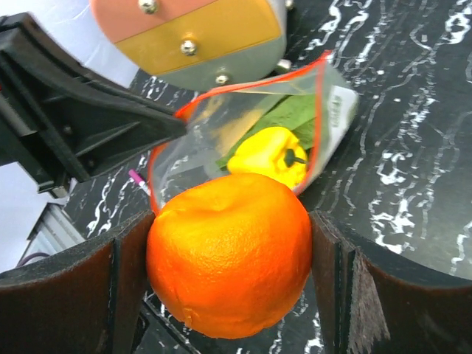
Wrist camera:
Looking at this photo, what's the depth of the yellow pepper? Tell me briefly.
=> Approximately 33.8 centimetres.
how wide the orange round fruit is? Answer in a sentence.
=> My estimate is 6.5 centimetres.
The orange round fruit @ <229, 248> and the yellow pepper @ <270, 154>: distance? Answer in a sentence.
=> The distance is about 23.6 centimetres.
